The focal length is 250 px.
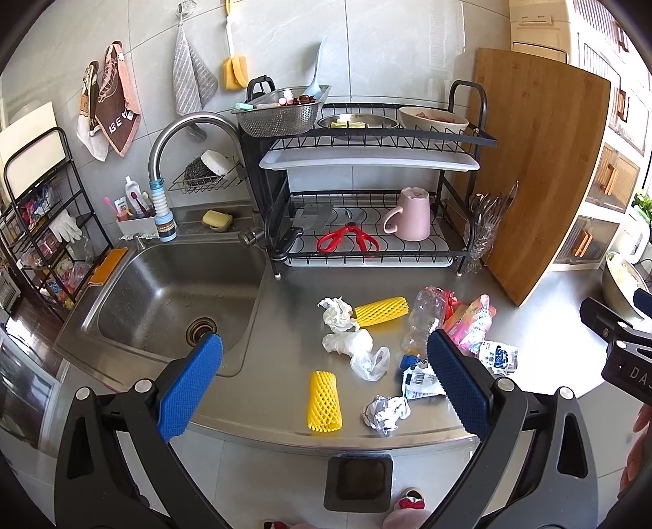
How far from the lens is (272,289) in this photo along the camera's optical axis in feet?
1.700

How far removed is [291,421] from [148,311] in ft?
2.331

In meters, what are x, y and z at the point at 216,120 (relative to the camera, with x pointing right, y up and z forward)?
(-0.214, 0.276, 0.399)

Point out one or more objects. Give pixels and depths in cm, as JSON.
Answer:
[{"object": "steel counter", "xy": [286, 366], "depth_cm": 38.9}, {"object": "dish rack", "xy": [366, 195], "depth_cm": 66.1}, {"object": "sink", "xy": [171, 297], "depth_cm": 79.6}, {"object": "foil ball", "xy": [385, 411], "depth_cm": 27.8}]

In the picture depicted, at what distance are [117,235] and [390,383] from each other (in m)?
1.108

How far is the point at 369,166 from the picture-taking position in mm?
613

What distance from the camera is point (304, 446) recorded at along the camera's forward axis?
290 millimetres

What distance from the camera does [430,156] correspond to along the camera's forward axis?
0.355 m

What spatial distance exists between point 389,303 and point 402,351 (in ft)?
0.285

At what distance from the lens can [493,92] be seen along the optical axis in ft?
1.183

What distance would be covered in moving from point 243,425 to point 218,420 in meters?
0.045

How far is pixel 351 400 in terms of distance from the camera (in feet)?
1.117

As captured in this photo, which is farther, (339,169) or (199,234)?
(199,234)

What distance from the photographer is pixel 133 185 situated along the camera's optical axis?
1.936 ft

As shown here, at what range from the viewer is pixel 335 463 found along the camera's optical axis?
61.3cm

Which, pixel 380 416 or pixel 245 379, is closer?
pixel 380 416

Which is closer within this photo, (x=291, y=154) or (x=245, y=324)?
(x=291, y=154)

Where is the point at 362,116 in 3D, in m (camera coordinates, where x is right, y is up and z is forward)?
(0.069, 0.282, 0.425)
